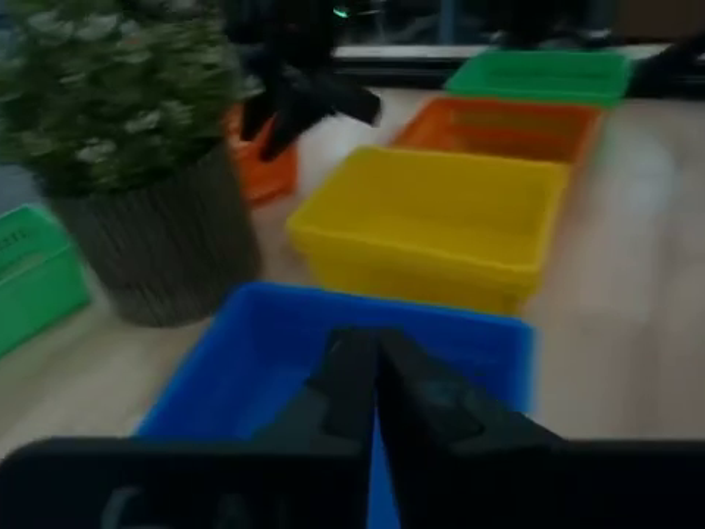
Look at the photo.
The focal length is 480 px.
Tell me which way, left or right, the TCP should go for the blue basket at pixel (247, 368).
left

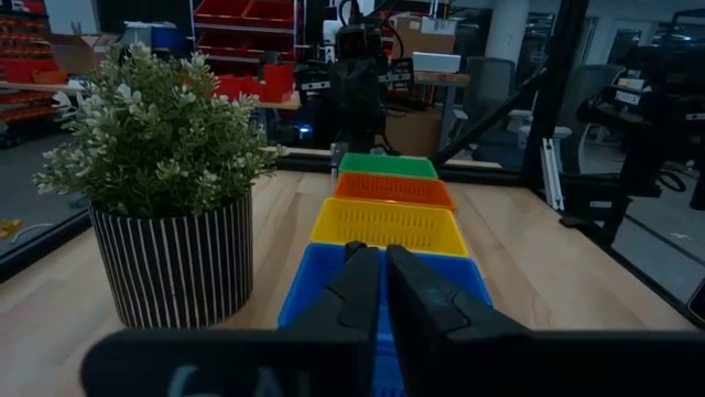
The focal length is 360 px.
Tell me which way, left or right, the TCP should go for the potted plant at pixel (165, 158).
left

